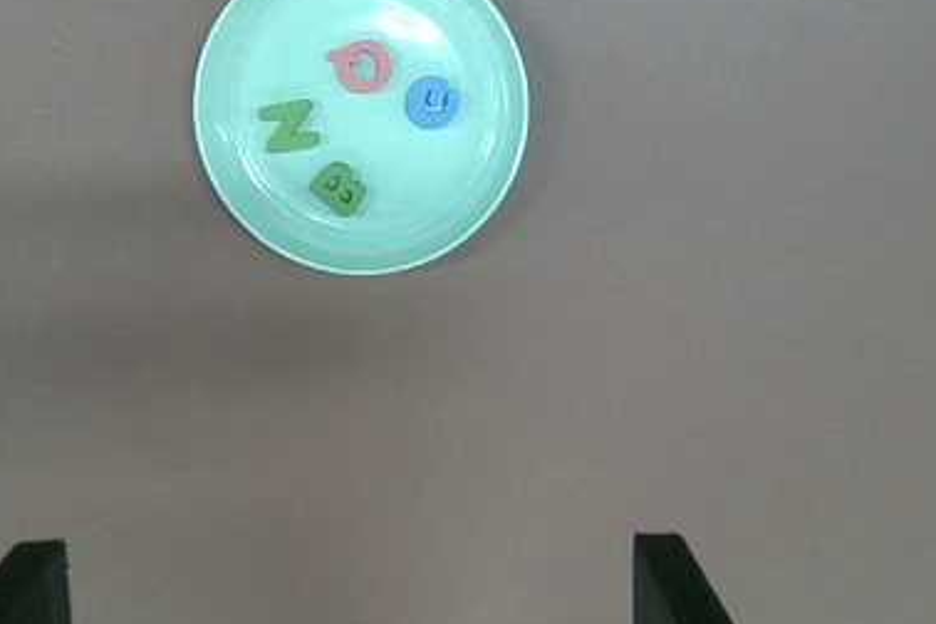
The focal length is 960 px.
does the mint green plate near (362, 90) fall within 300 mm of gripper tips No
